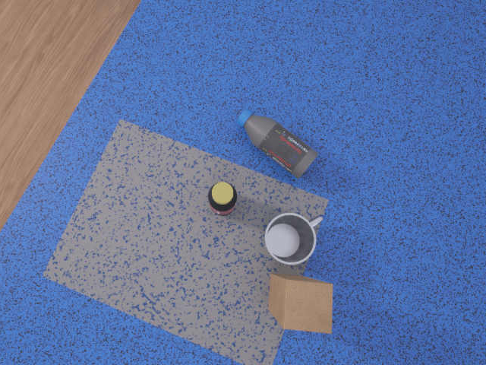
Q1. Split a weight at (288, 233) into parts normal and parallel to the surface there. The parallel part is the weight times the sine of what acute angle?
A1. 0 deg

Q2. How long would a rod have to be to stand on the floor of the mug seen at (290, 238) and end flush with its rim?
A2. 6.3 cm

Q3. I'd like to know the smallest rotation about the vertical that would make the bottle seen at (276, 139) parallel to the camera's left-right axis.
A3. 39 deg

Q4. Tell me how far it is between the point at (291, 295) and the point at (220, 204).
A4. 15.4 cm

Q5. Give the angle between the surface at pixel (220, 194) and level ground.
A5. 0 deg

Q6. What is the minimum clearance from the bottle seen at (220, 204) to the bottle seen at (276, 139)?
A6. 8.4 cm

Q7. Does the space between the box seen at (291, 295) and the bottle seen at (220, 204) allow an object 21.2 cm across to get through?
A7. nope

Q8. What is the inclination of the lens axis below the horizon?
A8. 77 deg

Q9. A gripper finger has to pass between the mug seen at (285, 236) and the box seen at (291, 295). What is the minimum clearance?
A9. 1.7 cm

